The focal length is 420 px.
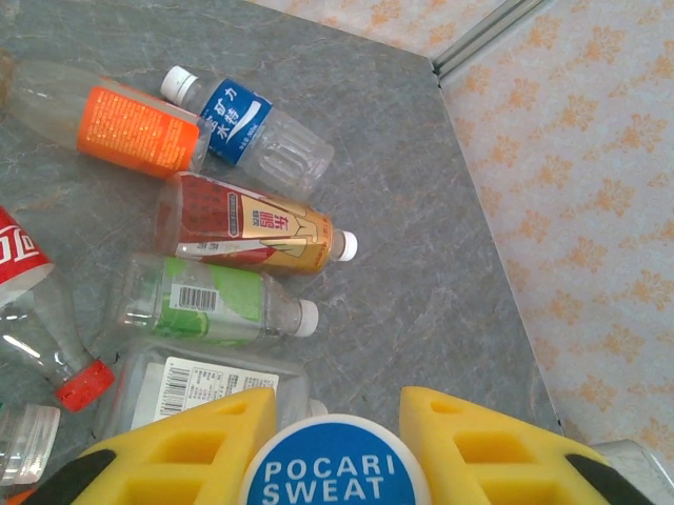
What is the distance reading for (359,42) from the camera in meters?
0.61

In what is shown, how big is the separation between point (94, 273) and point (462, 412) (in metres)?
0.30

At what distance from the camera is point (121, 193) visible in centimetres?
33.3

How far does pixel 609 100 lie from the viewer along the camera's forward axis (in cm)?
59.6

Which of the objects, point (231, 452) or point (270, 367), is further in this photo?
point (270, 367)

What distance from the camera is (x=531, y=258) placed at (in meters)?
0.71

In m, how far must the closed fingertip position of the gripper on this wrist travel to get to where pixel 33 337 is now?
0.22

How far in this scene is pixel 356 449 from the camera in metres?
0.07

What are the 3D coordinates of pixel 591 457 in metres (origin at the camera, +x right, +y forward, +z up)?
(0.039, 0.062, -0.031)

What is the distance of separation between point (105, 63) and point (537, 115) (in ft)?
2.04

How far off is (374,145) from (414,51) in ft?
0.90

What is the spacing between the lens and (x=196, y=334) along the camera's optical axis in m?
0.29

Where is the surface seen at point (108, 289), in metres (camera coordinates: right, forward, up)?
(-0.166, 0.306, -0.027)

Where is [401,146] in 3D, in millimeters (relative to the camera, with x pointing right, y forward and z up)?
(100, 590, 152)

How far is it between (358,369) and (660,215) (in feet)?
1.58

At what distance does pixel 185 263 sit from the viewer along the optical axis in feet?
0.96

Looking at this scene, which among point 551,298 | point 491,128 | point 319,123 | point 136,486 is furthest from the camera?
point 491,128

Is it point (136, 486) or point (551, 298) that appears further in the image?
point (551, 298)

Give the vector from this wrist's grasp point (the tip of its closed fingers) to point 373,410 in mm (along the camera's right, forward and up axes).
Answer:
(41, 326, -125)

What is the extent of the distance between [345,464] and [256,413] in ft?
0.06

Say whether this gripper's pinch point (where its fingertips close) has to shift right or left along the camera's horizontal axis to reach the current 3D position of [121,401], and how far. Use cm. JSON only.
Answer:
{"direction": "left", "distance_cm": 12.7}

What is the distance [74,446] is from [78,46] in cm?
31.4

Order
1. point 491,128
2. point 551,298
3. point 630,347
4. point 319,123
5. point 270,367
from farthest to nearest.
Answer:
point 491,128
point 551,298
point 630,347
point 319,123
point 270,367

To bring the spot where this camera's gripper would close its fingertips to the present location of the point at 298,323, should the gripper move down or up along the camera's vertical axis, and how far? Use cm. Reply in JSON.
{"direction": "down", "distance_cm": 2.4}

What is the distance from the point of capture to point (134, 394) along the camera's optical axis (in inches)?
9.85

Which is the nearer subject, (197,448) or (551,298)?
(197,448)

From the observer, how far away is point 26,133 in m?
0.30
